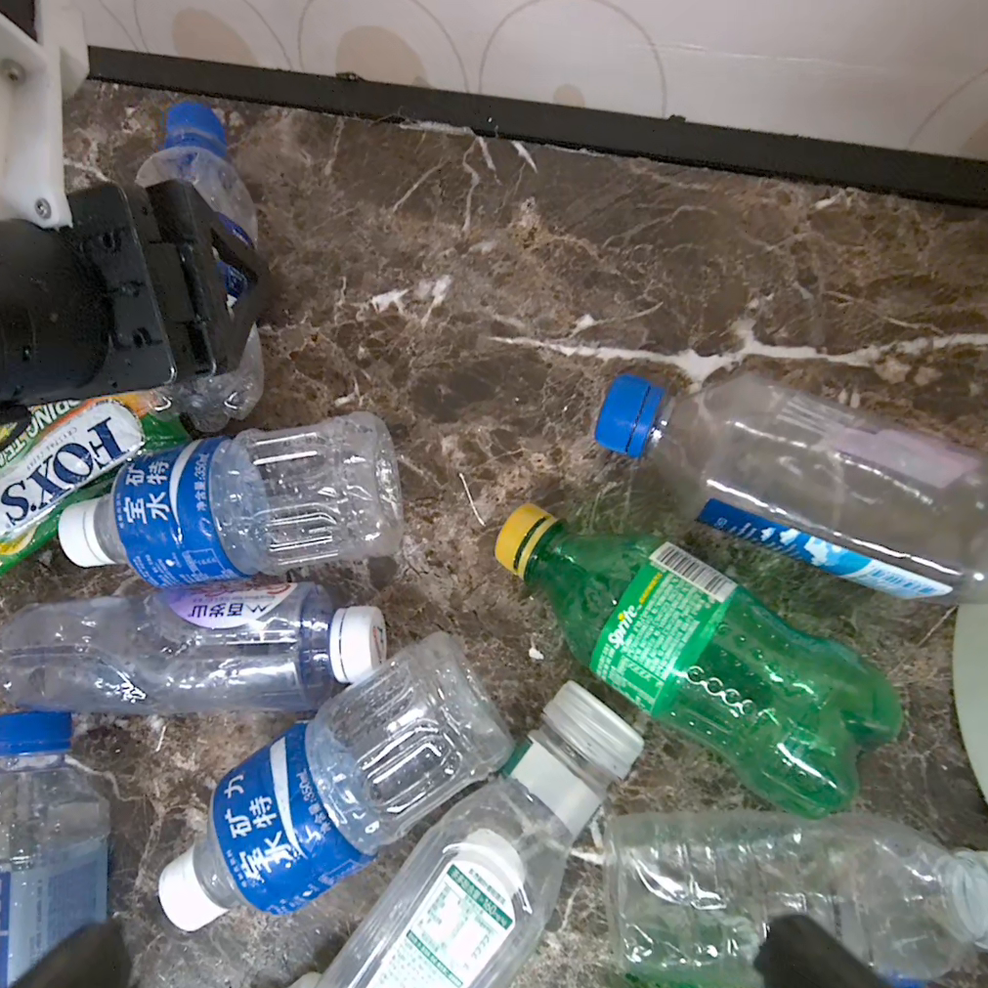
> The pale-blue bottle at (17, 892) is fixed in place; which horizontal direction should the green bottle at (696, 651) be shifted to reach it?
left
> Should the pale-blue bottle at (17, 892) go down or up in the frame in order to reach the green bottle at (696, 651)?
up
